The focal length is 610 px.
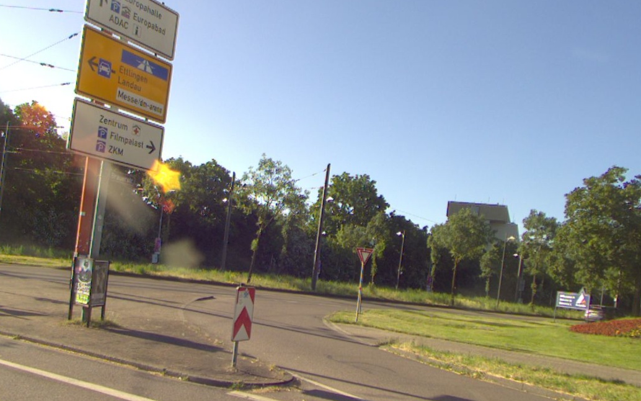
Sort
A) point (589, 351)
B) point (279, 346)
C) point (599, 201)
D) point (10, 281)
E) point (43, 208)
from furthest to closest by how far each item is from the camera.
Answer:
point (43, 208) → point (599, 201) → point (589, 351) → point (10, 281) → point (279, 346)

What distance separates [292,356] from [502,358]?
862 centimetres

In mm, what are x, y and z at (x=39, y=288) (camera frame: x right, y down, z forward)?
(-9622, 2851, 19831)

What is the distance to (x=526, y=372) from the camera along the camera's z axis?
45.1 feet

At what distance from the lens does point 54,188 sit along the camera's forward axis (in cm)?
6678

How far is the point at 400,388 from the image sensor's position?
386 inches

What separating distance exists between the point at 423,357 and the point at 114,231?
54.9 metres

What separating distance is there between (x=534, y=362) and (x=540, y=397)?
7469 millimetres

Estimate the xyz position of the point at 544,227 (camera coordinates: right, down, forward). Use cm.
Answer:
(1967, 248, 5708)

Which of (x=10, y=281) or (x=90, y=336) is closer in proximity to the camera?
(x=90, y=336)

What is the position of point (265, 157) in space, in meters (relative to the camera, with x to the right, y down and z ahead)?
(-3.56, -2.51, 38.59)

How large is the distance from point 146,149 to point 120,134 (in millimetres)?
712

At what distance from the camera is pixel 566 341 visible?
25.2 m

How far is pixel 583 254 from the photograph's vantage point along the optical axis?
35709 millimetres

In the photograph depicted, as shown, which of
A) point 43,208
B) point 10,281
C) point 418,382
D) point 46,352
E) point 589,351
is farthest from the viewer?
point 43,208

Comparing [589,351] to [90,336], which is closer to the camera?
[90,336]

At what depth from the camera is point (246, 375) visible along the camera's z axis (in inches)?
338

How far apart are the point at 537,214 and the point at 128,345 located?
176ft

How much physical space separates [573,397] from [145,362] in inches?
293

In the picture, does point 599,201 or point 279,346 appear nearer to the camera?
point 279,346

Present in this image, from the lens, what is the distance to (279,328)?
17.5 metres

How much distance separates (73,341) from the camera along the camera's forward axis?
9.47 meters

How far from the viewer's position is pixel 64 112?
1065cm
